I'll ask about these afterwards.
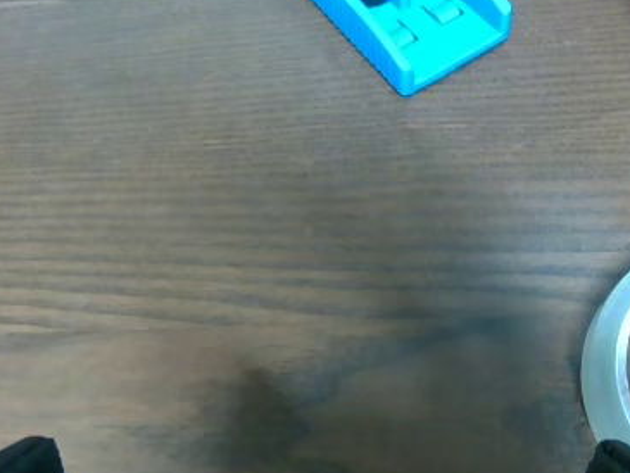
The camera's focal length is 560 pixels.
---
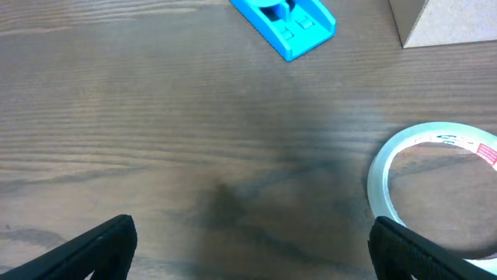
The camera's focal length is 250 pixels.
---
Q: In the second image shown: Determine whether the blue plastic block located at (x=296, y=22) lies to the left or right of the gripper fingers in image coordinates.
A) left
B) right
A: B
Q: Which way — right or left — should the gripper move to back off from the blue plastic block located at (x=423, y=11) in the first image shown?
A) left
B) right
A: A
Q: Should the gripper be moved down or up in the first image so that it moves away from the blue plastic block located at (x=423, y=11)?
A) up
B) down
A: B
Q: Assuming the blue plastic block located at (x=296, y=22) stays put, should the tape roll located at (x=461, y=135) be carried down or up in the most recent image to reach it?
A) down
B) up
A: B
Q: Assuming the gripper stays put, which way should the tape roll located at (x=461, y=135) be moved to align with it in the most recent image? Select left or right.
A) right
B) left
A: B
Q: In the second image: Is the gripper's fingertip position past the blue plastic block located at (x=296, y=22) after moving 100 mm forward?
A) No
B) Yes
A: A
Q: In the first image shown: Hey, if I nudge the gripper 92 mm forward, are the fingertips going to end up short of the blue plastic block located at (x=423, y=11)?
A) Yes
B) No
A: A
